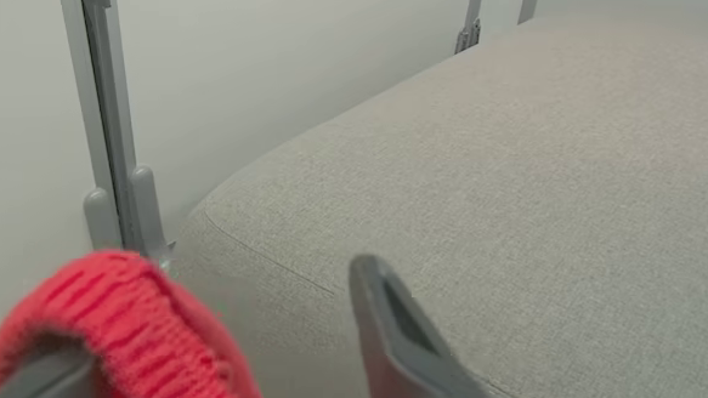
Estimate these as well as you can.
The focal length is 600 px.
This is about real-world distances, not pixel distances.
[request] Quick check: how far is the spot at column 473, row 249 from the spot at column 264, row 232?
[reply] 182 millimeters.
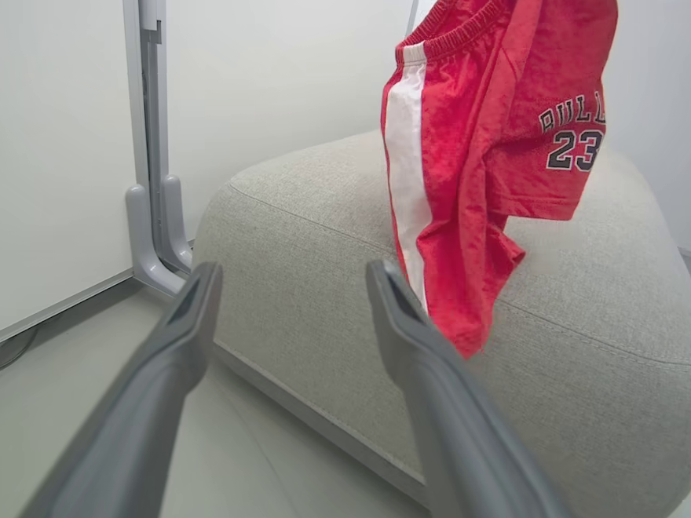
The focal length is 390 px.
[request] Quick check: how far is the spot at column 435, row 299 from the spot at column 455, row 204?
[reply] 80 millimeters.
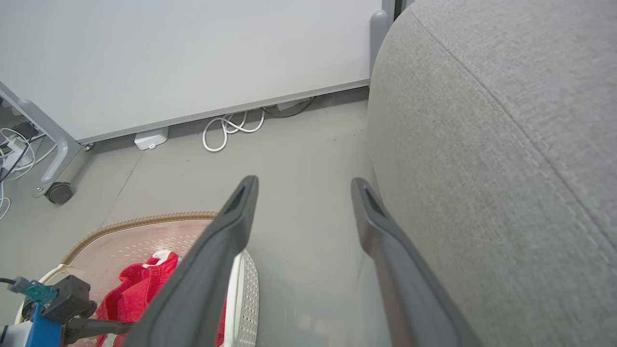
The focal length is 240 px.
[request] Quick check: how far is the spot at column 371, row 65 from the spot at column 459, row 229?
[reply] 569 millimeters.
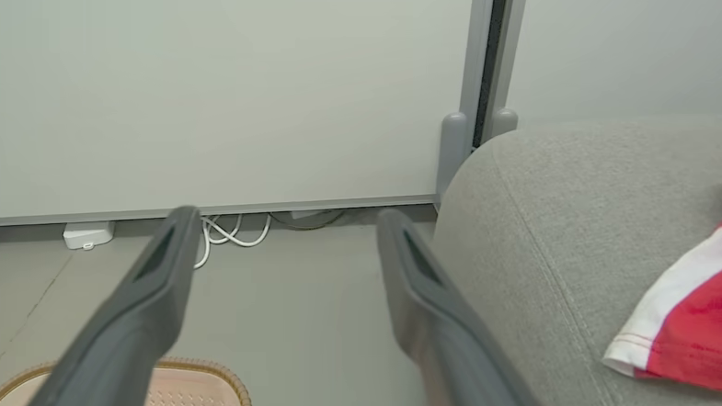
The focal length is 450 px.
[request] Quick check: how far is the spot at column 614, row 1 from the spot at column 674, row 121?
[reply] 295 millimeters.
